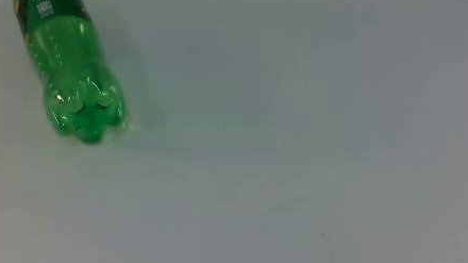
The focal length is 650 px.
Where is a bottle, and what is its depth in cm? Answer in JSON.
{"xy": [84, 104], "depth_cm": 50.0}
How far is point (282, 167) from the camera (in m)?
0.507
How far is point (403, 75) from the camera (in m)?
0.568
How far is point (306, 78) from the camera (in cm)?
57.0
